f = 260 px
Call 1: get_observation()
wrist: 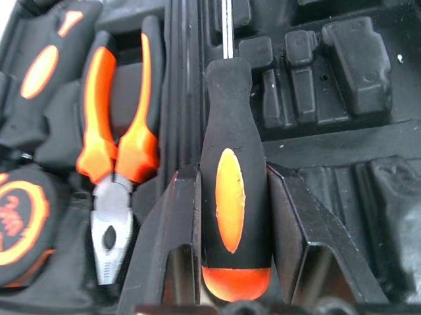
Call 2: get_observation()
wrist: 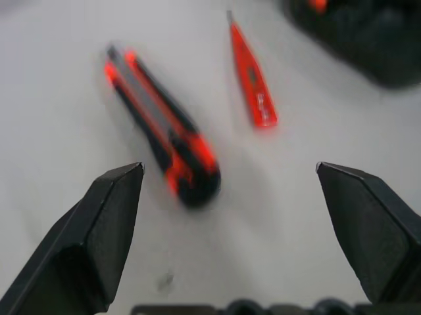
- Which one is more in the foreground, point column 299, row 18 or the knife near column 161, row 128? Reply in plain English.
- For point column 299, row 18 versus the knife near column 161, row 128, closer to the camera is the knife near column 161, row 128.
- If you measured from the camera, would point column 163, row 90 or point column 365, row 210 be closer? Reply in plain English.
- Of point column 163, row 90 and point column 365, row 210, the one in front from the camera's view is point column 365, row 210.
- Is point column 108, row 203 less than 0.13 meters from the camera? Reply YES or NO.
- YES.
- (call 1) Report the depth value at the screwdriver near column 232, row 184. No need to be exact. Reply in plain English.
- The depth of the screwdriver near column 232, row 184 is 0.08 meters.
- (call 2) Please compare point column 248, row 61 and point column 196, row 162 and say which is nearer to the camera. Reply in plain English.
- Looking at point column 248, row 61 and point column 196, row 162, the camera sits closer to point column 196, row 162.
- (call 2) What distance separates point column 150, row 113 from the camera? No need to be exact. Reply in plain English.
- In camera coordinates, point column 150, row 113 has a depth of 0.18 meters.
